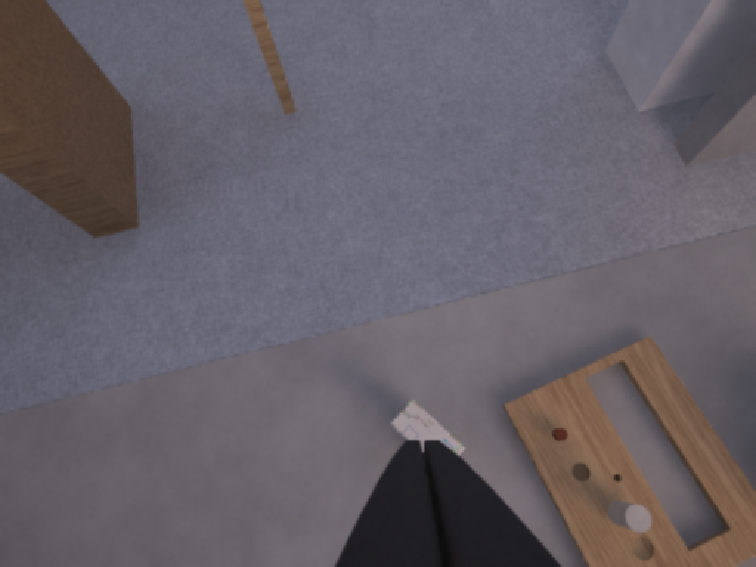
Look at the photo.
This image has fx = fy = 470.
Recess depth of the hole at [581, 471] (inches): 0.3
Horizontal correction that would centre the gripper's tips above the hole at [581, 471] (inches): 6.2
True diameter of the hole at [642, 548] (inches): 0.7
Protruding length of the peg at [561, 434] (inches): 0.4
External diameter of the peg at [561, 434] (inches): 0.5
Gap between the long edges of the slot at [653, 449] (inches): 1.7
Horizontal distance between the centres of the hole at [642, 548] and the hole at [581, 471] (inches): 3.0
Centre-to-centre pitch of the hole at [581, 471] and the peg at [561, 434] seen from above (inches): 1.5
